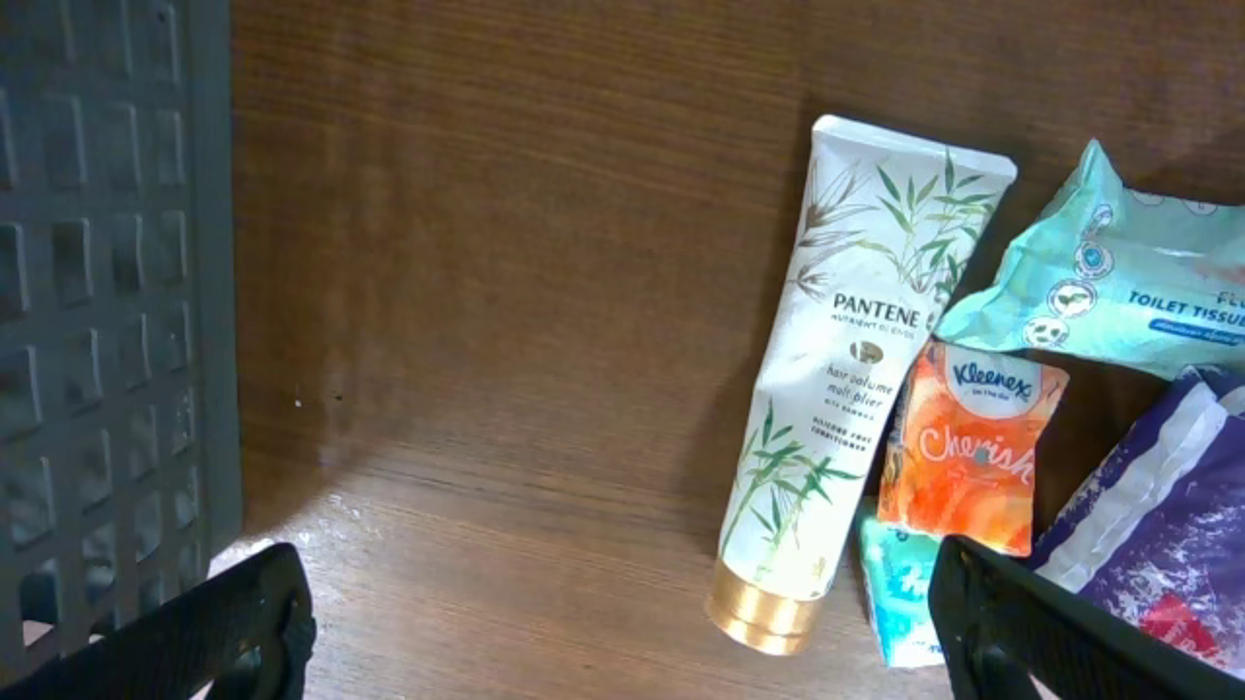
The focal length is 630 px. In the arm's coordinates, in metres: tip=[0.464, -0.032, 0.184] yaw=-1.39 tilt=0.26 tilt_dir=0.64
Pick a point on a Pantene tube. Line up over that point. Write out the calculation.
Pantene tube: pixel (901, 191)
Going straight down, the gripper lands at: (673, 334)
Gap right in the picture ≈ 0.084 m
Gap up in the picture ≈ 0.062 m
Picture right, in the arm's axes = (cos(yaw), sin(yaw)) = (cos(-1.39), sin(-1.39)) = (0.180, -0.984)
Picture up, in the arm's axes = (-sin(yaw), cos(yaw)) = (0.984, 0.180)
Move = gap right × picture right + gap up × picture up = 0.084 × (0.180, -0.984) + 0.062 × (0.984, 0.180) = (0.076, -0.071) m
Goal = tip + move = (0.464, -0.032) + (0.076, -0.071) = (0.540, -0.103) m
Length of the move = √(0.076² + (-0.071)²) = 0.104 m
Already lined up (within 0.02 m)? 0.104 ≥ 0.02, so no
